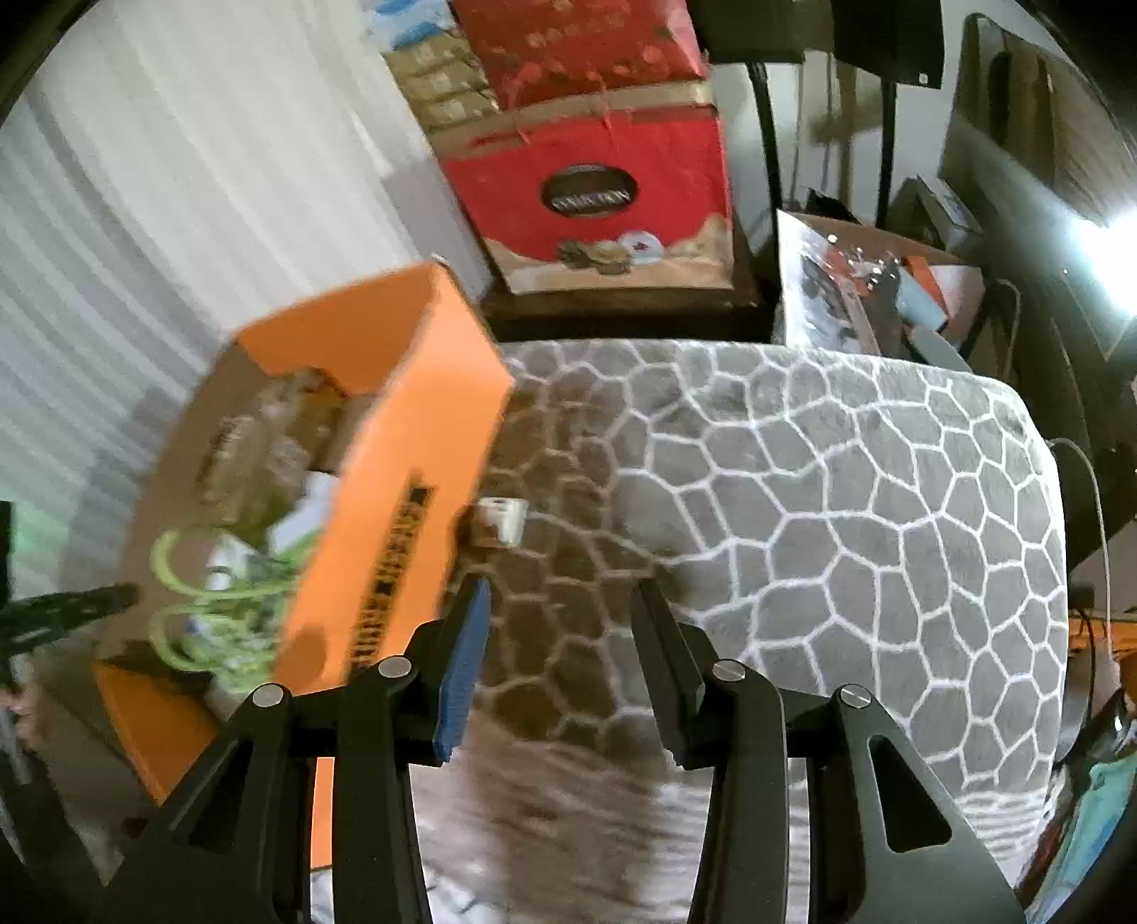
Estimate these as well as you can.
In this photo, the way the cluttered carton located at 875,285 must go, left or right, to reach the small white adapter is left.
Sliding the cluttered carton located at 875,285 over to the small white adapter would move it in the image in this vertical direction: down.
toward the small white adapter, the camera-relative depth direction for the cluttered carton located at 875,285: closer
